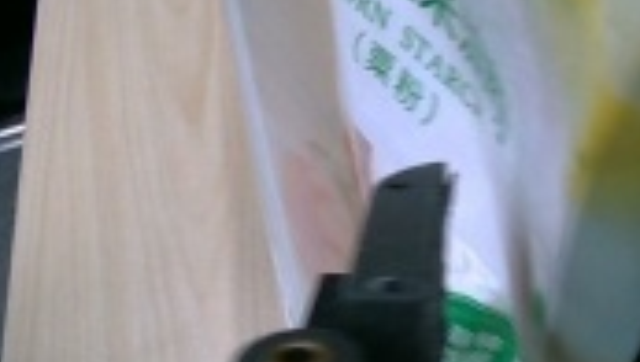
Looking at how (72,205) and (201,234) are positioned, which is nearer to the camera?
(201,234)

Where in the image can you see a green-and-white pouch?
(538, 79)

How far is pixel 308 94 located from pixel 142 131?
0.360ft

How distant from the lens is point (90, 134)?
313mm

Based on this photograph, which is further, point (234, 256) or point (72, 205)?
point (72, 205)

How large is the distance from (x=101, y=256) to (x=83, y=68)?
3.50 inches

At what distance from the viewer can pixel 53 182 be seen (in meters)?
0.30

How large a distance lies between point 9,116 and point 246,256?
3.669 ft

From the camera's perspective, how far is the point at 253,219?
270 mm

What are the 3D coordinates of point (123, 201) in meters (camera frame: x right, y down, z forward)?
(-0.066, 0.007, 0.291)

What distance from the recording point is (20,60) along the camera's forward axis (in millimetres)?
1292

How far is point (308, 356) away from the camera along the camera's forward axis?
7.3 centimetres

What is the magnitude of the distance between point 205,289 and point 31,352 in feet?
0.19

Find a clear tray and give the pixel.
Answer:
[268, 97]

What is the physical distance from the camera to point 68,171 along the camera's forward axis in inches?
12.04

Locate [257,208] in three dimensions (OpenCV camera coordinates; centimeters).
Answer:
(-2.0, 0.9, 27.1)

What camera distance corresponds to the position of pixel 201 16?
328 millimetres

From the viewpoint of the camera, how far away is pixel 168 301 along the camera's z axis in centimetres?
26.4
